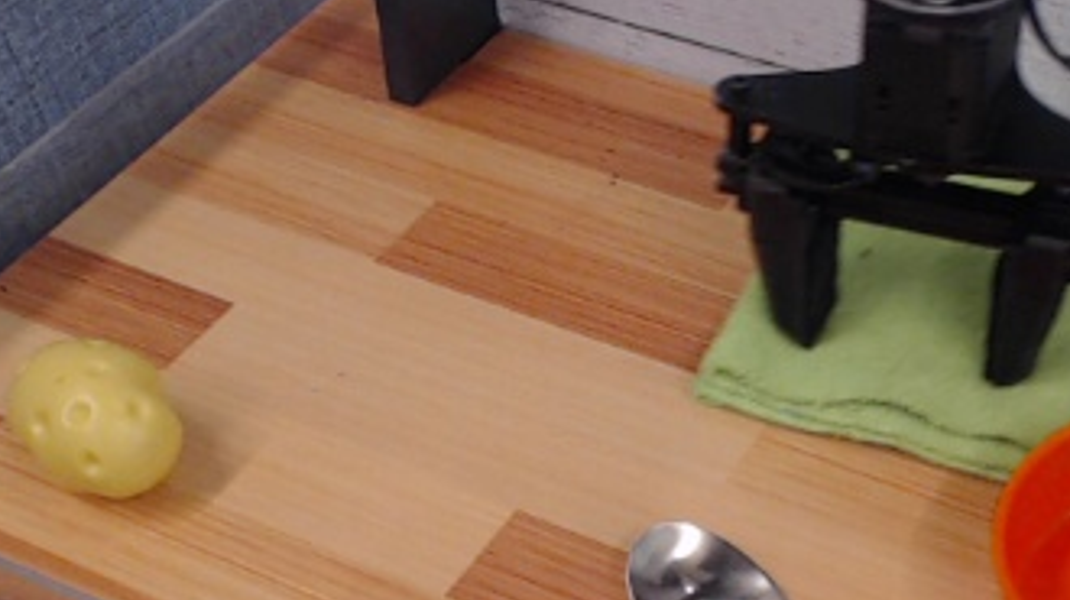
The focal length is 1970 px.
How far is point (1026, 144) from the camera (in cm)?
45.5
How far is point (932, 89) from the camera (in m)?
0.44
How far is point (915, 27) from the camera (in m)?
0.43
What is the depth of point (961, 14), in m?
0.41
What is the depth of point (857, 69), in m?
0.47
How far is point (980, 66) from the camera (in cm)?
43.1
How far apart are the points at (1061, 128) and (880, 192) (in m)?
0.04
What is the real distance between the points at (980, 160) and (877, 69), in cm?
3.3
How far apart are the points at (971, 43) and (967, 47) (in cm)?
0.1
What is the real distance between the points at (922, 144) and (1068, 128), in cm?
3.7
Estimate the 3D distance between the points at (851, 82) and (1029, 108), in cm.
4.3
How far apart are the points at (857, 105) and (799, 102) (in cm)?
1.4
